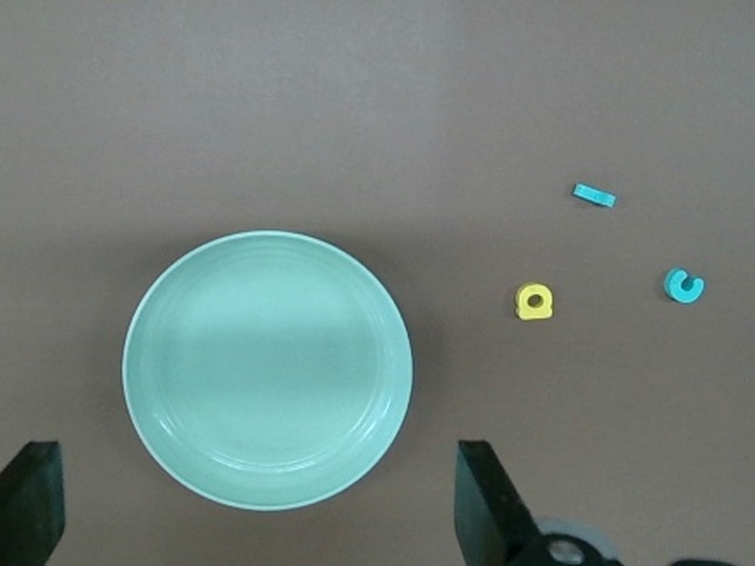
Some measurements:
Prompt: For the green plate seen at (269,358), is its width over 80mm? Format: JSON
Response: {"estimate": true}

